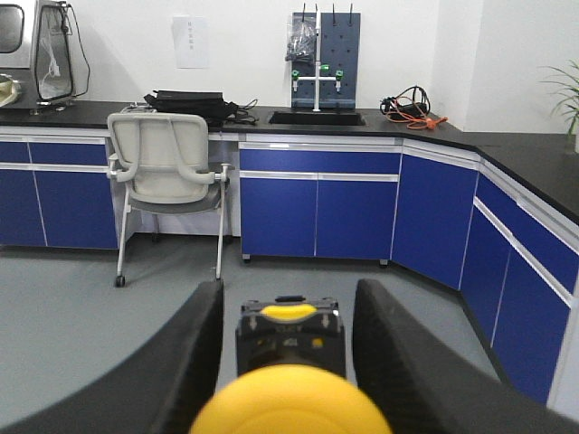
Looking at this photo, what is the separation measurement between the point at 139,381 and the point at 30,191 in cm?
262.0

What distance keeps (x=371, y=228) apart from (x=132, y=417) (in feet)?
7.503

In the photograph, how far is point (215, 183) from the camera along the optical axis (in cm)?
222.0

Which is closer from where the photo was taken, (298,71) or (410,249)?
(410,249)

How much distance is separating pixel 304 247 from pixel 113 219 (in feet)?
3.343

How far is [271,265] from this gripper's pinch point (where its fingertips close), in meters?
2.341

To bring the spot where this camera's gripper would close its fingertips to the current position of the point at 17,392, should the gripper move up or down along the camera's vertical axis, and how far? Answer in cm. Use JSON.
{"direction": "down", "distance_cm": 62.5}

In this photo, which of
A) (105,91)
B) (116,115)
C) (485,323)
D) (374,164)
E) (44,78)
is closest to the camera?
(485,323)

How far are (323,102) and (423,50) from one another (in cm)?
66.1

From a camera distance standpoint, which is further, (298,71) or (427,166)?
(298,71)

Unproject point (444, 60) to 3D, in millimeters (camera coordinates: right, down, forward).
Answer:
(849, -774, 2438)

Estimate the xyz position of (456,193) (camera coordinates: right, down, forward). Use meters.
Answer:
(0.740, -0.038, 1.973)

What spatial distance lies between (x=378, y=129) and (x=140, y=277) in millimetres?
1409

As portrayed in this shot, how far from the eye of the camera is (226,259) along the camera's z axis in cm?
249.0

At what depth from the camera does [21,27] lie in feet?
7.599

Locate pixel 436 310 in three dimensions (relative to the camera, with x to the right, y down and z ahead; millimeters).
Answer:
(677, 494, 2048)

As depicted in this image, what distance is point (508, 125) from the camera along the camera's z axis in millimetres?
2113

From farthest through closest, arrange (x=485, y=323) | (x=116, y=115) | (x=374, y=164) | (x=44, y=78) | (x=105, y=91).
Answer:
(x=105, y=91)
(x=44, y=78)
(x=374, y=164)
(x=116, y=115)
(x=485, y=323)

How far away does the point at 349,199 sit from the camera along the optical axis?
7.385 ft

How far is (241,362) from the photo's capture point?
105 mm

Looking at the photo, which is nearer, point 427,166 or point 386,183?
point 427,166

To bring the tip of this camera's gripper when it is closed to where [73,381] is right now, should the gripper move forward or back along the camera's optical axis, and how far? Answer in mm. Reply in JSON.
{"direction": "forward", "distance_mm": 1481}

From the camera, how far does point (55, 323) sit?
192.5 cm

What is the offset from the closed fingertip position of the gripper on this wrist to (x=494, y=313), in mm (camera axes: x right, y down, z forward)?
(767, 382, 1553)

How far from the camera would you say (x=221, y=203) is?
7.446ft

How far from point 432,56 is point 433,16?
219mm

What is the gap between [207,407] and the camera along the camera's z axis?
0.328ft
